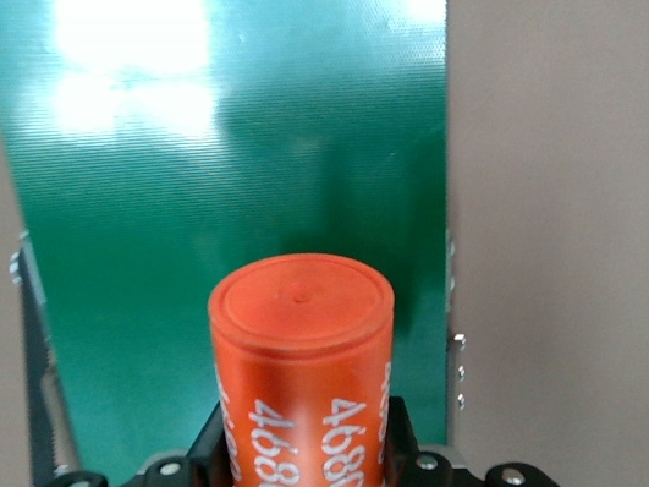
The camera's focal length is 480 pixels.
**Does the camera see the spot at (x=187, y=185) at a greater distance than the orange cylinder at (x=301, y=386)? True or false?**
true

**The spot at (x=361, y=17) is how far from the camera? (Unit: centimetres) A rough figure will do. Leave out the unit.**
15

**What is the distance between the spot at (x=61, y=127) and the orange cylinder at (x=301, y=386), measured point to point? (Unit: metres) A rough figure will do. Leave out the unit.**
0.12

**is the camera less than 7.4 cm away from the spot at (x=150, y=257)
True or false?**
false

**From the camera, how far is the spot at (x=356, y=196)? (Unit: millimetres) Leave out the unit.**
165

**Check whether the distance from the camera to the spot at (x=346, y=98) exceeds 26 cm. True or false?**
false

